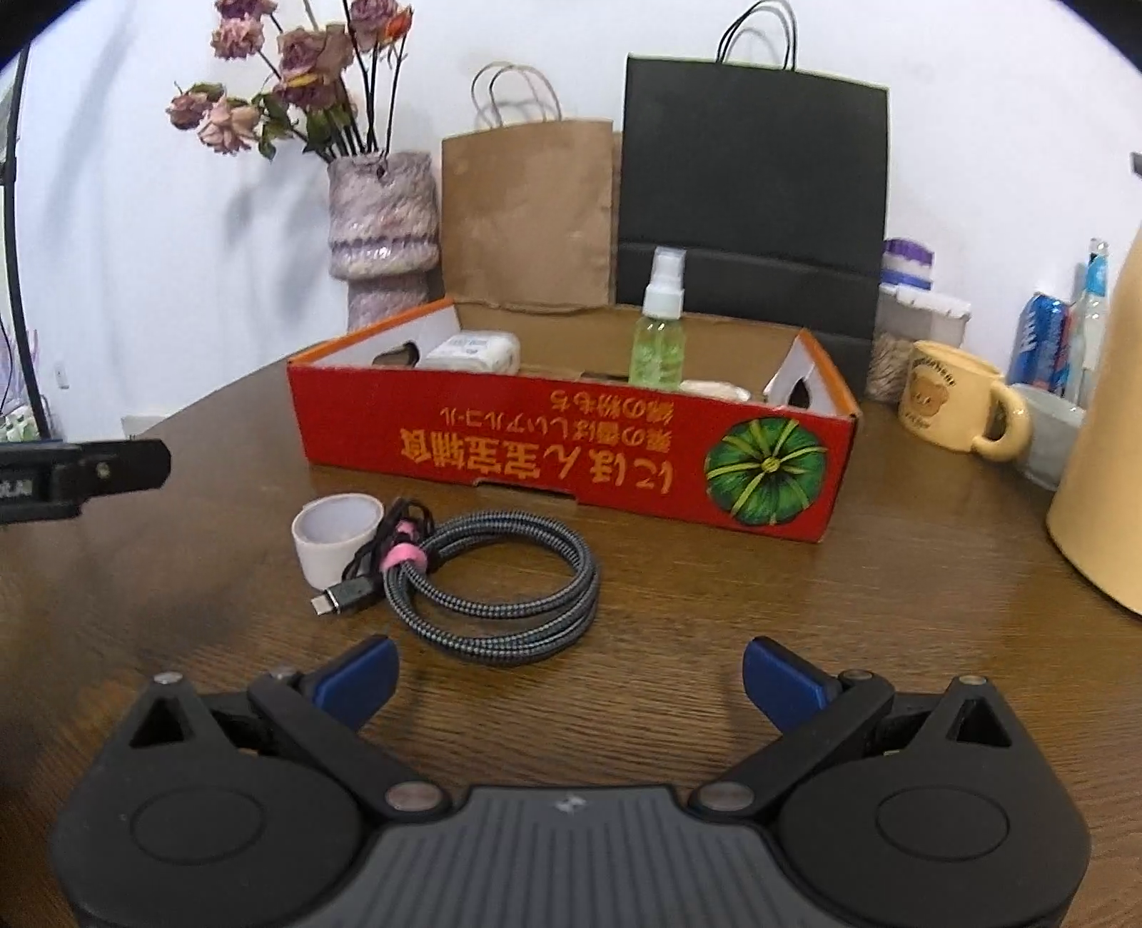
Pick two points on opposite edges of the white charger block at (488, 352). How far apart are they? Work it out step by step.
Actual size ≈ 7.3 cm
Edges: (433, 349), (520, 354)
Size in pixels = √((520 - 433)² + (354 - 349)²) = 87 px
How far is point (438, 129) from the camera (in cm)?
51.4
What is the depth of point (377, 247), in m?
0.495
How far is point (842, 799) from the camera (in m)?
0.051
